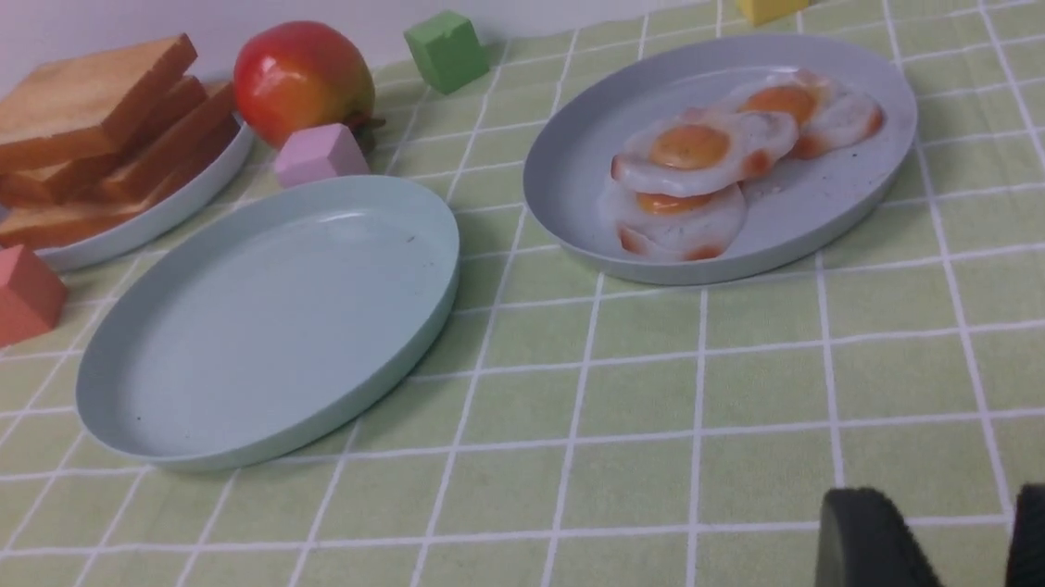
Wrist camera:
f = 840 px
Input: If the pink cube seen at (x=319, y=156) were slid sideways to the nearer side edge of the photo, which edge would it reach, left or right?
Output: left
Input: With col = 1 - int(2 * x / width), which index would the plate seen at (x=282, y=318) get, column 0 or column 1?
Output: column 1
Input: If you cut the picture in two and binned the half without the plate seen at (x=282, y=318), which half, right or left, did you bin?
Output: right
